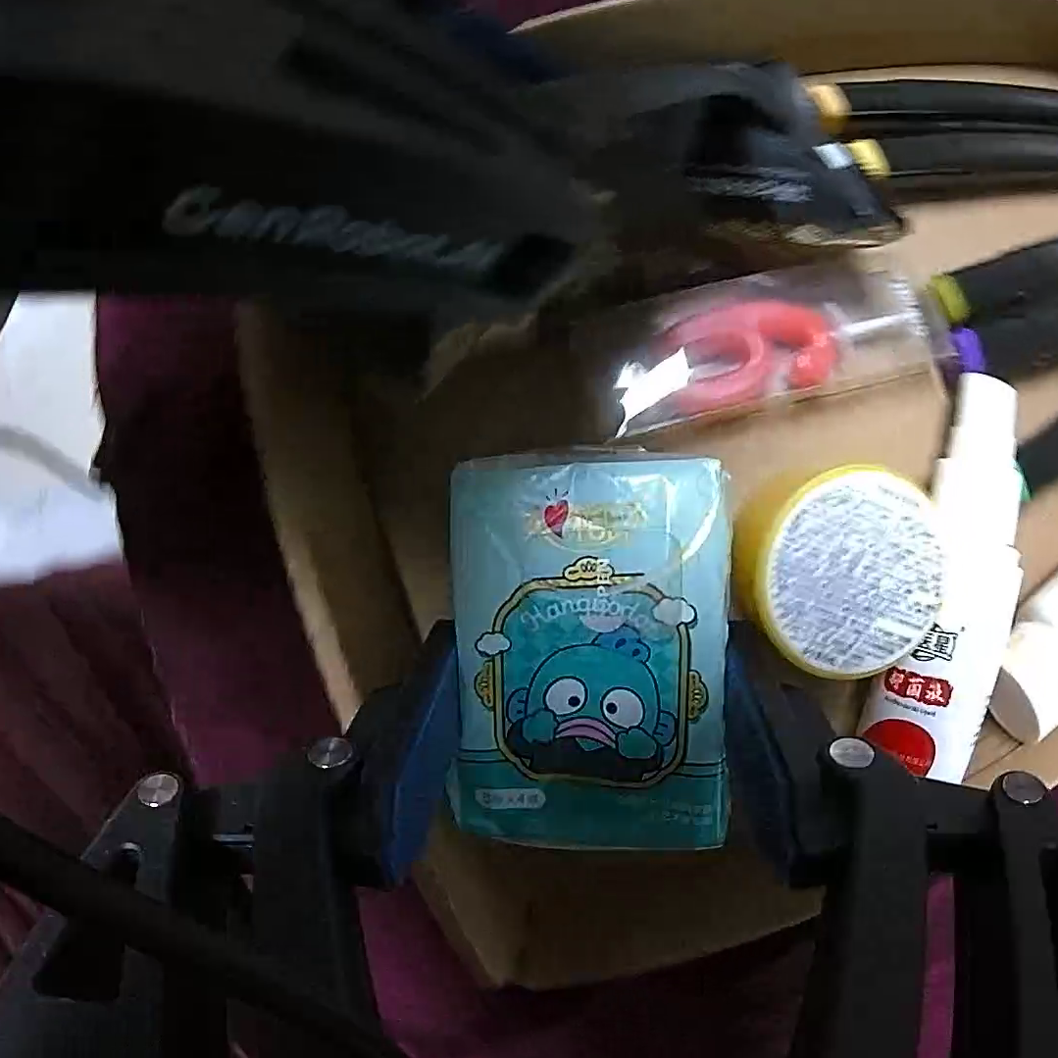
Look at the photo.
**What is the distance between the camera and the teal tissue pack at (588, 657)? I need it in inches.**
4.2 inches

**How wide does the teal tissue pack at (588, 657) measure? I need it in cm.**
5.0 centimetres

